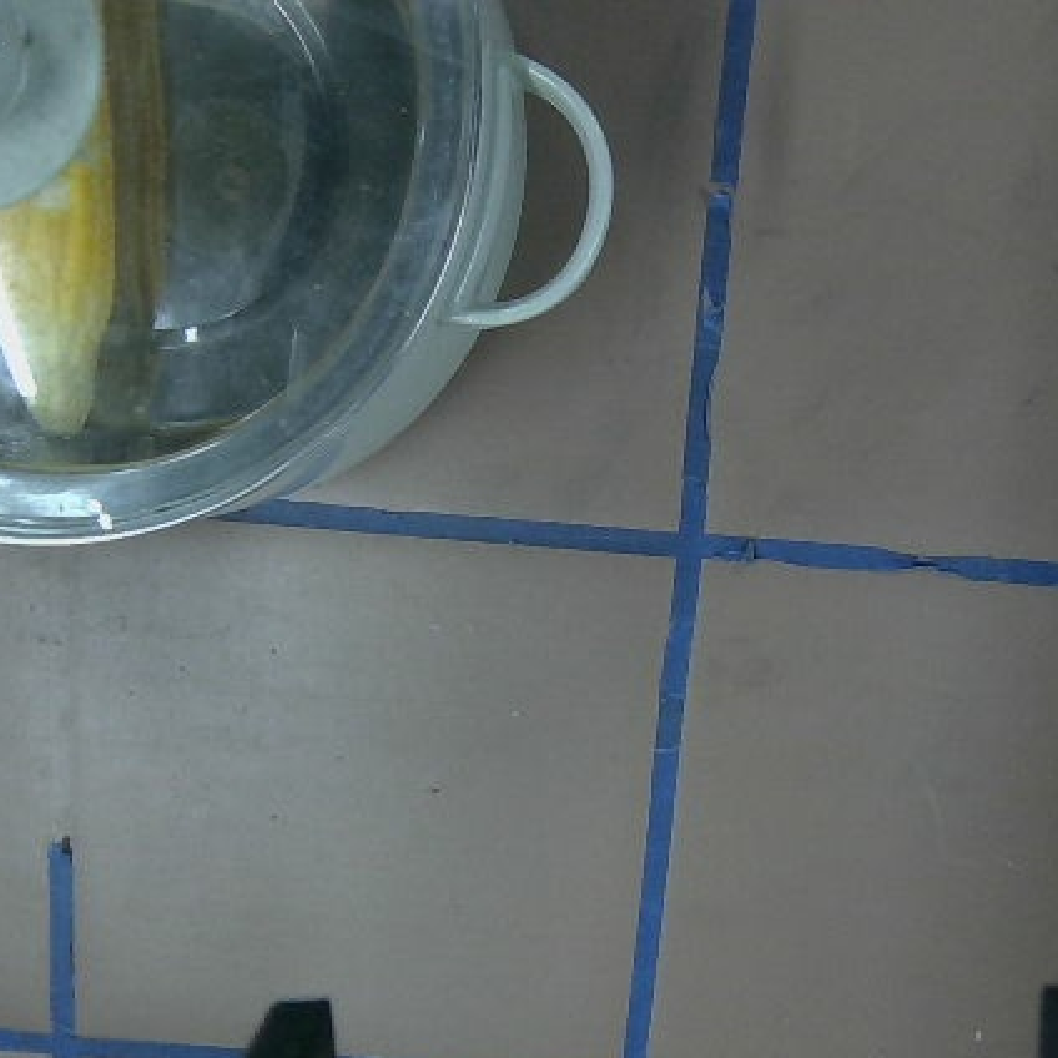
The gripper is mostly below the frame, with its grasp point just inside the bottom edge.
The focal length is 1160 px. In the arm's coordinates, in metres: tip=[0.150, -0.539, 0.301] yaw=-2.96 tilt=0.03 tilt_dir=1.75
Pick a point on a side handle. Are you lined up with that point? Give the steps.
Side handle: at (557, 200)
Going straight down, the gripper lands at: (626, 640)
Gap right in the image ≈ -0.022 m
Gap up in the image ≈ 0.167 m
Image right, in the arm's axes = (cos(yaw), sin(yaw)) = (cos(-2.96), sin(-2.96)) = (-0.984, -0.181)
Image up, in the arm's axes = (-sin(yaw), cos(yaw)) = (0.181, -0.984)
Move = gap right × image right + gap up × image up = -0.022 × (-0.984, -0.181) + 0.167 × (0.181, -0.984) = (0.052, -0.160) m
Goal = tip + move = (0.150, -0.539) + (0.052, -0.160) = (0.202, -0.699) m
Distance to move = √(0.052² + (-0.160)²) = 0.168 m
Lined up (within 0.02 m)? 0.168 ≥ 0.02, so no
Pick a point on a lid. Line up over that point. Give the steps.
Lid: at (263, 275)
Going straight down, the gripper lands at: (626, 640)
Gap right in the image ≈ -0.118 m
Gap up in the image ≈ 0.134 m
Image right, in the arm's axes = (cos(yaw), sin(yaw)) = (cos(-2.96), sin(-2.96)) = (-0.984, -0.181)
Image up, in the arm's axes = (-sin(yaw), cos(yaw)) = (0.181, -0.984)
Move = gap right × image right + gap up × image up = -0.118 × (-0.984, -0.181) + 0.134 × (0.181, -0.984) = (0.140, -0.110) m
Goal = tip + move = (0.150, -0.539) + (0.140, -0.110) = (0.290, -0.649) m
Distance to move = √(0.140² + (-0.110)²) = 0.178 m
Lined up already (within 0.02 m)? 0.178 ≥ 0.02, so no
